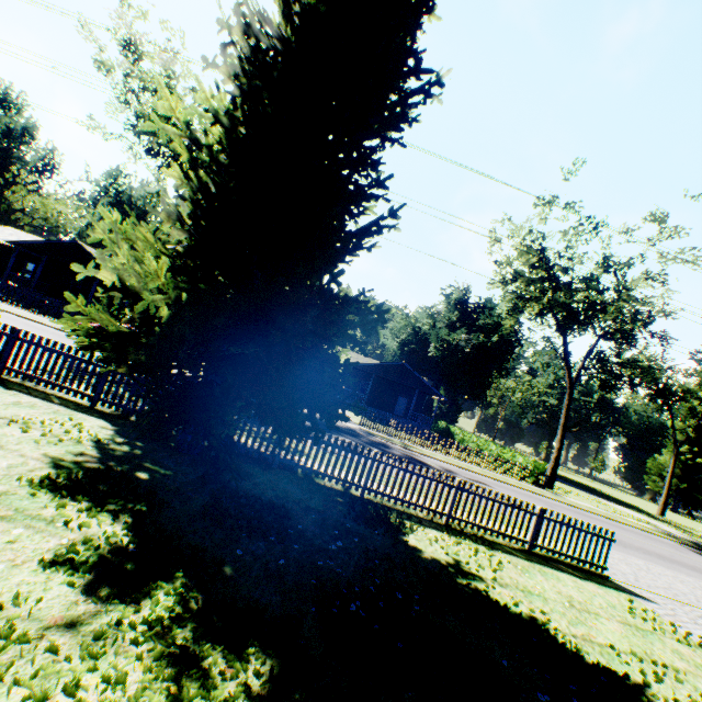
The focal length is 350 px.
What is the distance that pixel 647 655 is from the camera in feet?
20.7

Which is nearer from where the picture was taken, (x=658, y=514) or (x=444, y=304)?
(x=658, y=514)

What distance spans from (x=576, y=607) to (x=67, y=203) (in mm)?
106389

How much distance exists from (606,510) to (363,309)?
28.7 metres

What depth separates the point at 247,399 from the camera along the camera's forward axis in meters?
8.28

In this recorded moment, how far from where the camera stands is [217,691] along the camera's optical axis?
2.93 m

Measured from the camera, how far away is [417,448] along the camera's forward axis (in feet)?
78.9

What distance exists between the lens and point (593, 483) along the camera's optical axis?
223ft

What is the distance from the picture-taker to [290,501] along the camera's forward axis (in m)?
7.55

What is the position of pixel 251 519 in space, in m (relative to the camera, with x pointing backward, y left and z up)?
(-6.05, 1.71, -2.90)

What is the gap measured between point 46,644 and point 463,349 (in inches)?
1956

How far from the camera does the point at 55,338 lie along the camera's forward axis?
17672mm

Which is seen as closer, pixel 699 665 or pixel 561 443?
pixel 699 665

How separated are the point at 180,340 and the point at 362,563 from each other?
559 cm

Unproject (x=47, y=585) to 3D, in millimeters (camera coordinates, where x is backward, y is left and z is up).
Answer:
(-3438, 2970, -2293)

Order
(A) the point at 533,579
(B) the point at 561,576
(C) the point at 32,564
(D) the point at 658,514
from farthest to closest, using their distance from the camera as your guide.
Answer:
(D) the point at 658,514
(B) the point at 561,576
(A) the point at 533,579
(C) the point at 32,564

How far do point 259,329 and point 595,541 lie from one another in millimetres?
11136

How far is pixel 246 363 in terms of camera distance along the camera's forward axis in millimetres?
8648

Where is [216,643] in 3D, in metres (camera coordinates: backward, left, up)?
(-3.44, 1.32, -2.87)

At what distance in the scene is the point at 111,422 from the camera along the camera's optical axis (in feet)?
27.9

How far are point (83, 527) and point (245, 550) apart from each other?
209cm

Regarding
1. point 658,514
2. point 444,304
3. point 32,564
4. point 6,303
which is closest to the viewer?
point 32,564

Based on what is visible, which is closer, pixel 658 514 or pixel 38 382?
pixel 38 382
